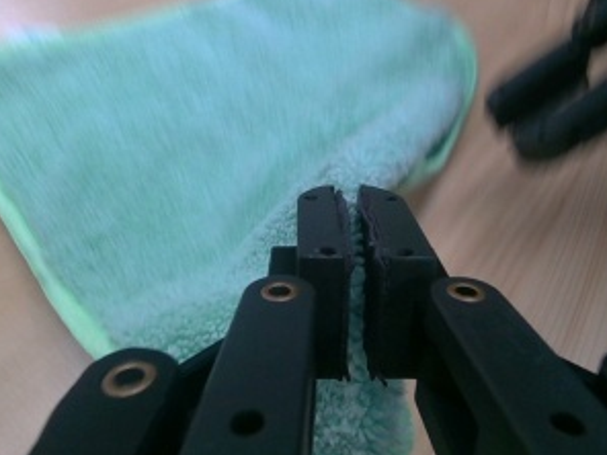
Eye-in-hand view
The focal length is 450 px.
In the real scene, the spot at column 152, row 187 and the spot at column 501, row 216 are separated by 17 centimetres, point to point.
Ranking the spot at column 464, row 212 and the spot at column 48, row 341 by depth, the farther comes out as the spot at column 464, row 212.
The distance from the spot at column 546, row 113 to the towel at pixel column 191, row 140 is 16 centimetres.
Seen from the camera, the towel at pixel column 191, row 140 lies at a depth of 22 centimetres.
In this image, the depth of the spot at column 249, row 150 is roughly 22 centimetres.
